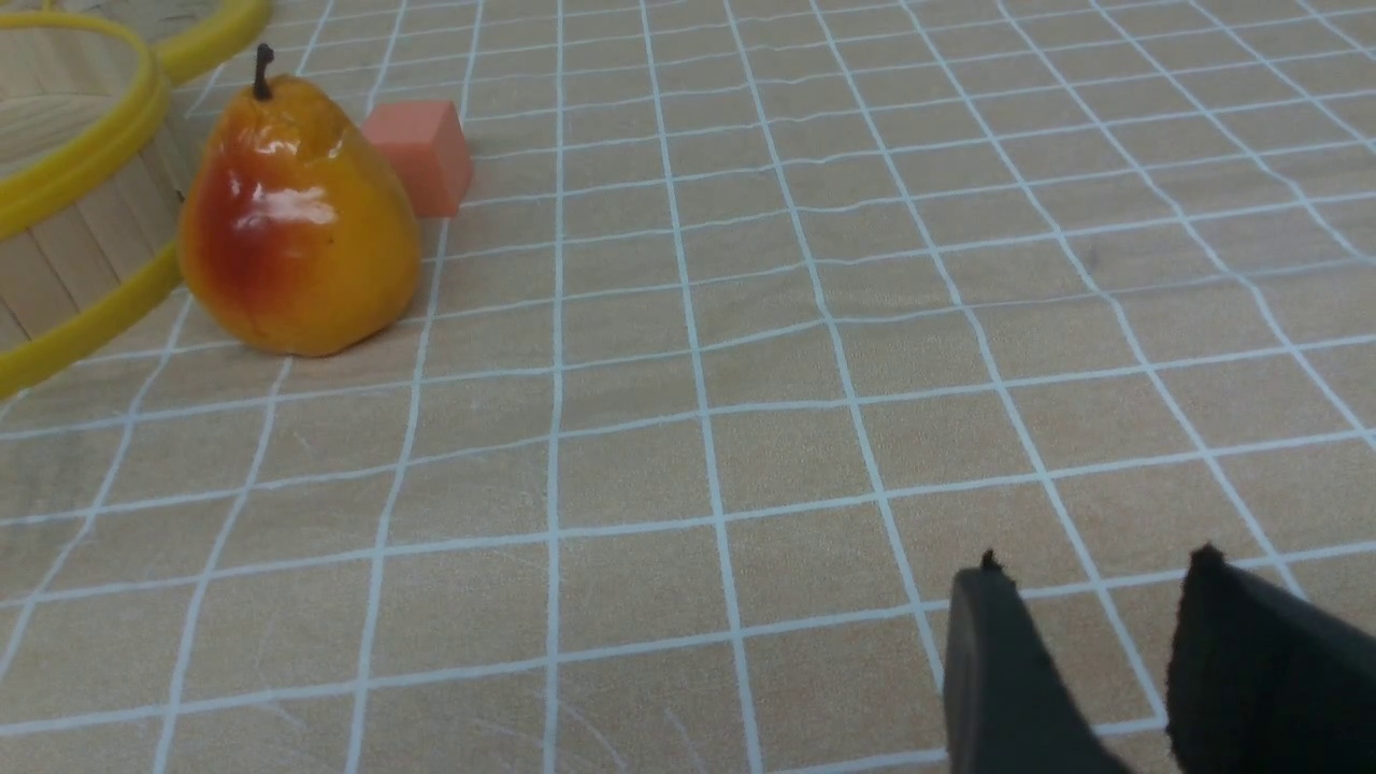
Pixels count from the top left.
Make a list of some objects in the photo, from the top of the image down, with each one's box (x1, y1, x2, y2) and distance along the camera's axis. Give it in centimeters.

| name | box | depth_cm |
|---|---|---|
| yellow rimmed basket | [0, 12, 198, 398] | 34.3 |
| pink block | [361, 101, 474, 218] | 38.9 |

